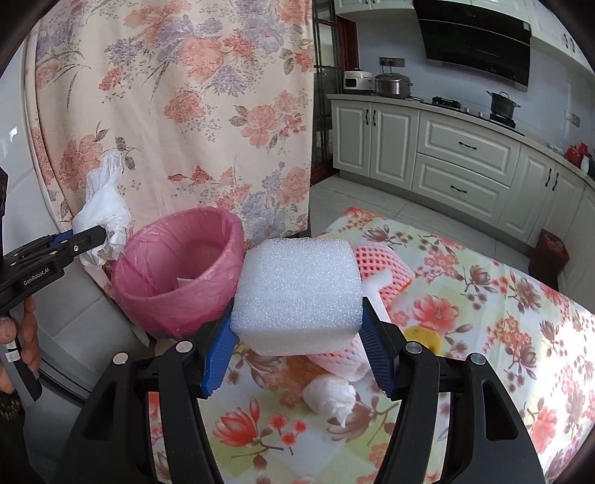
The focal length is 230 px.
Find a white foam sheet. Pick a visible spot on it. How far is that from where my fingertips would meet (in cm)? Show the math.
Where the fingertips would meet: pixel (300, 309), depth ≈ 12.9 cm
White foam sheet: pixel (298, 296), depth ≈ 10.2 cm
Ahead = object depth - fingertip depth = 10.2 - 12.9 = -2.7 cm
Right of the fingertips ≈ -0.1 cm
Down from the fingertips ≈ -1.4 cm
Distance = sqrt(ahead^2 + right^2 + down^2) = sqrt((-2.7)^2 + (-0.1)^2 + (-1.4)^2) = 3.0 cm
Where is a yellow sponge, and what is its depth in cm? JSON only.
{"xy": [426, 337], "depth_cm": 22.8}
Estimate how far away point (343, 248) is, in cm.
11.8
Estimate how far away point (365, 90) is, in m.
1.558
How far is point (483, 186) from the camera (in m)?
1.121
